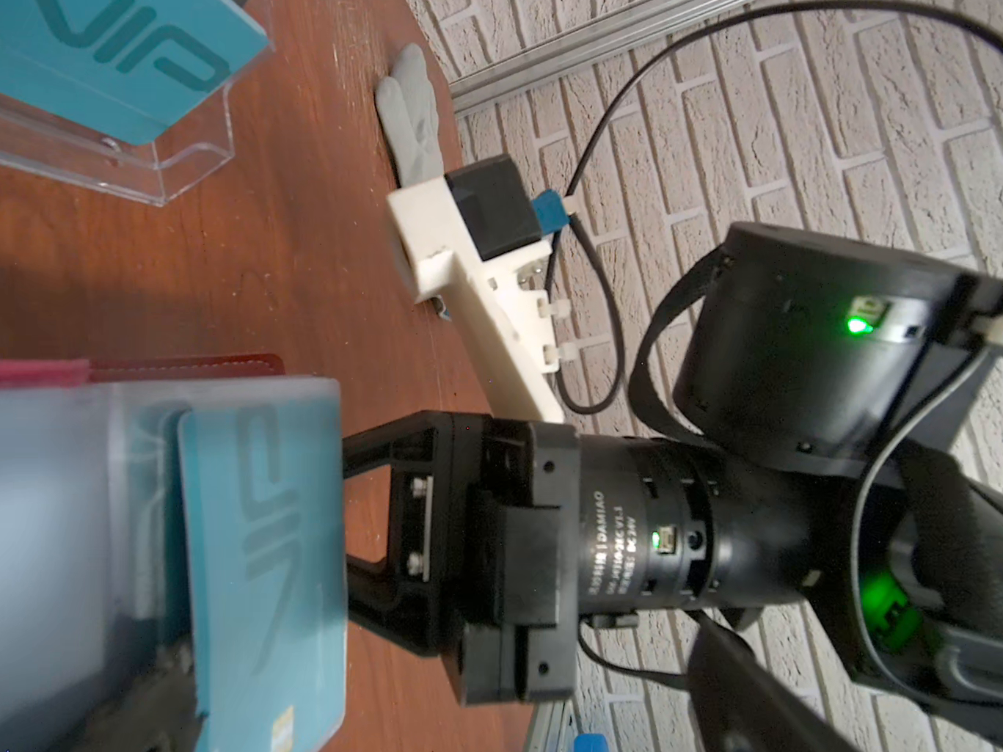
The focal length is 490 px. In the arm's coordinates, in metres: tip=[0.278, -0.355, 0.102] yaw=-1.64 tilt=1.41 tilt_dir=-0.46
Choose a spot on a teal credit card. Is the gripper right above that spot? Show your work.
Teal credit card: pixel (248, 596)
Going straight down, the gripper lands at: (280, 674)
Gap right in the picture ≈ -0.016 m
Gap up in the picture ≈ 0.011 m
Picture right, in the arm's axes = (cos(yaw), sin(yaw)) = (cos(-1.64), sin(-1.64)) = (-0.069, -0.998)
Picture up, in the arm's axes = (-sin(yaw), cos(yaw)) = (0.998, -0.069)
Move = gap right × picture right + gap up × picture up = -0.016 × (-0.069, -0.998) + 0.011 × (0.998, -0.069) = (0.012, 0.015) m
New position = tip + move = (0.278, -0.355) + (0.012, 0.015) = (0.290, -0.340) m
Distance to move = √(0.012² + 0.015²) = 0.019 m
Lined up (within 0.02 m)? 0.019 < 0.02, so yes
